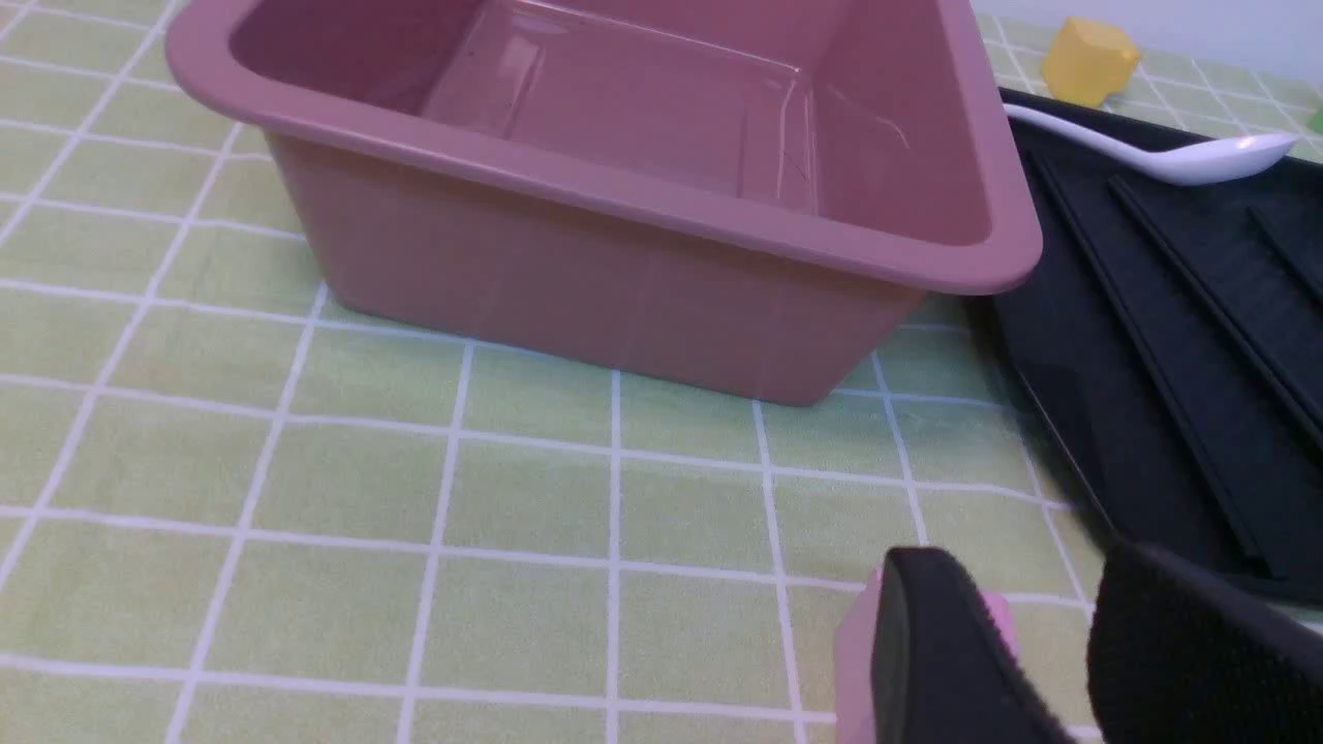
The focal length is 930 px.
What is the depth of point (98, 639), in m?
0.209
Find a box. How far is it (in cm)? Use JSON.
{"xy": [578, 270], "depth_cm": 25.6}
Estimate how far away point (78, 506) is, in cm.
23.0
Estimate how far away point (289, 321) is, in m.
0.286
